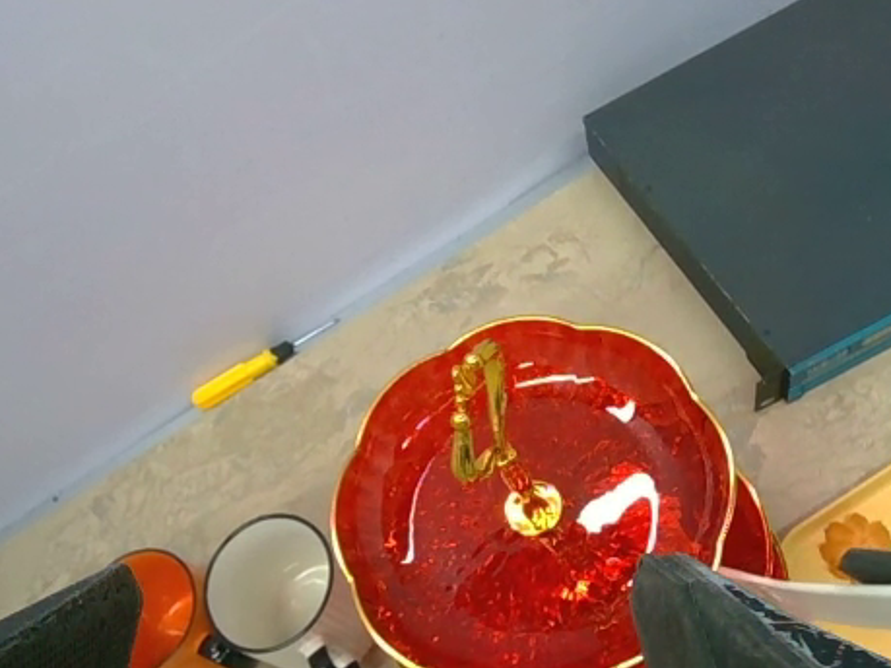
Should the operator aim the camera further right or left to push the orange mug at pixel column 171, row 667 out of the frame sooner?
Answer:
Right.
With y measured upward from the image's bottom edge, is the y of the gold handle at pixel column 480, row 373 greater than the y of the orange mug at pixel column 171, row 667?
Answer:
Yes.
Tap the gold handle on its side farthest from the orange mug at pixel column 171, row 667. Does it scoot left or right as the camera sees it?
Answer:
Left.
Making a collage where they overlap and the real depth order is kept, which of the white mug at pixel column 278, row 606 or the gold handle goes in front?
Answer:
The gold handle.
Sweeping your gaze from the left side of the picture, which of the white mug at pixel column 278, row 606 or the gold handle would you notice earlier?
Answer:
The white mug.
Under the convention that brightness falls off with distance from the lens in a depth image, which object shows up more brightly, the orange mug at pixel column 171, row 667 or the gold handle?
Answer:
The gold handle.
